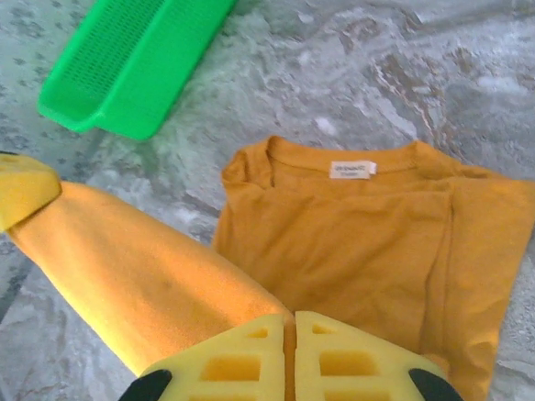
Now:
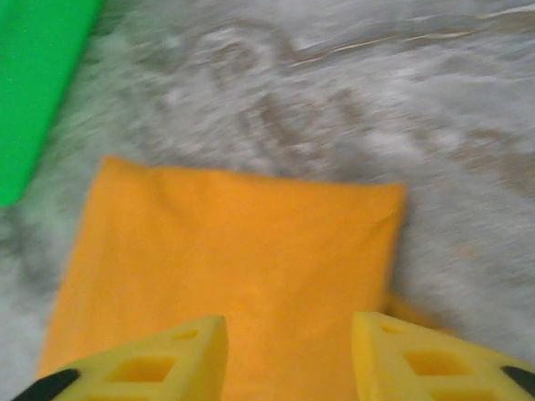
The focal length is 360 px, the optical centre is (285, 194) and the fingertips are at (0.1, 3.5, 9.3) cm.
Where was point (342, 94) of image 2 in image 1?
[458, 52]
